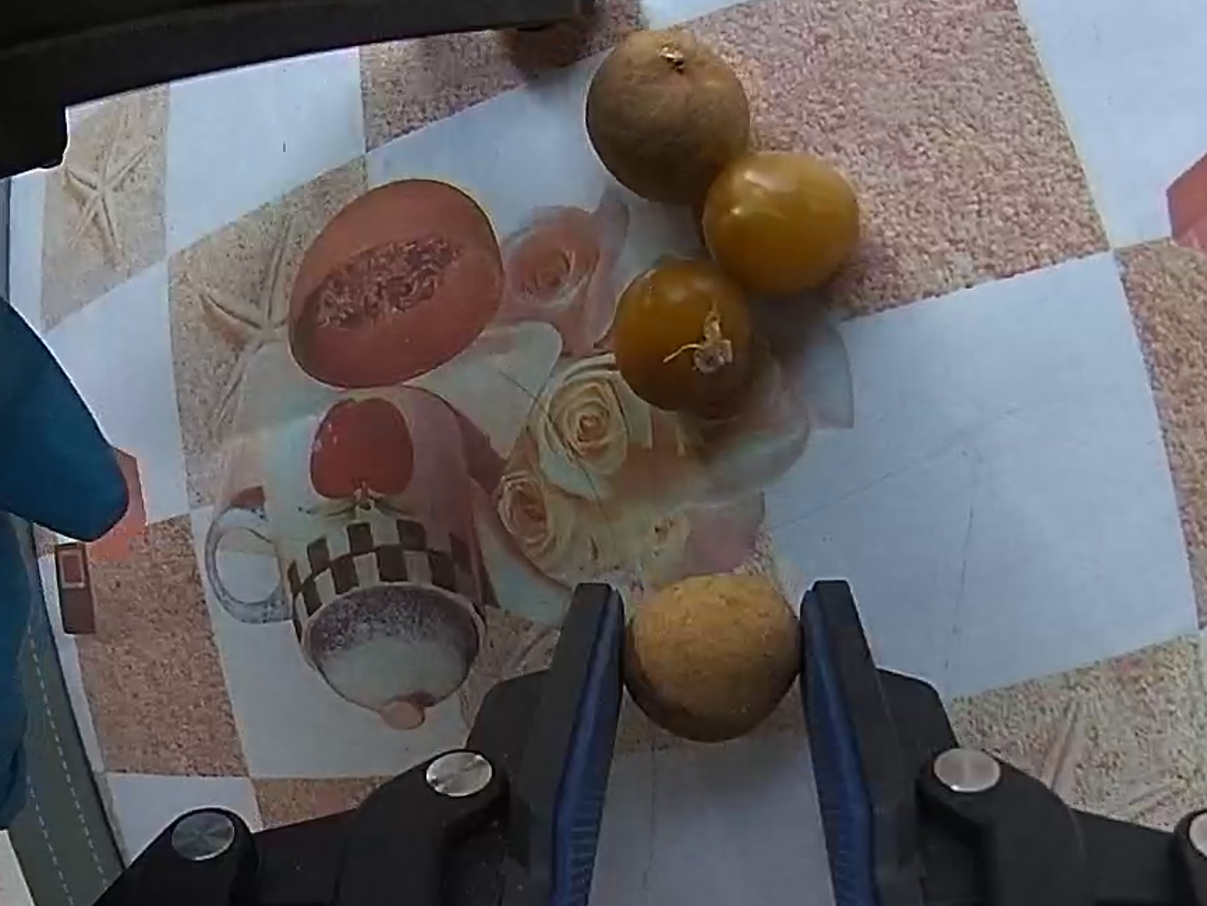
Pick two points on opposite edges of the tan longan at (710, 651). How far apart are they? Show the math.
Real size ≈ 2.3 cm
Endpoints: (701, 576), (722, 742)
Size in the image = √((722 - 701)² + (742 - 576)²) = 167 px
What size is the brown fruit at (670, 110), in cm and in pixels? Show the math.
Real size ≈ 2.5 cm
Endpoints: (615, 177), (717, 55)
Size in the image = √((717 - 615)² + (177 - 55)²) = 159 px
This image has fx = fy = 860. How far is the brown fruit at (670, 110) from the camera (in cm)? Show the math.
Distance from the camera = focal length × real size / size in the image = 860 × 2.5 / 159 = 13.5 cm
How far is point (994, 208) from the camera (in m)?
0.133
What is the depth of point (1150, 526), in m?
0.122
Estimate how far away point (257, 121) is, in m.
0.177
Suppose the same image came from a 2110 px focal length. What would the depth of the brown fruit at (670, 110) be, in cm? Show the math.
Distance from the camera = focal length × real size / size in the image = 2110 × 2.5 / 159 = 33.2 cm
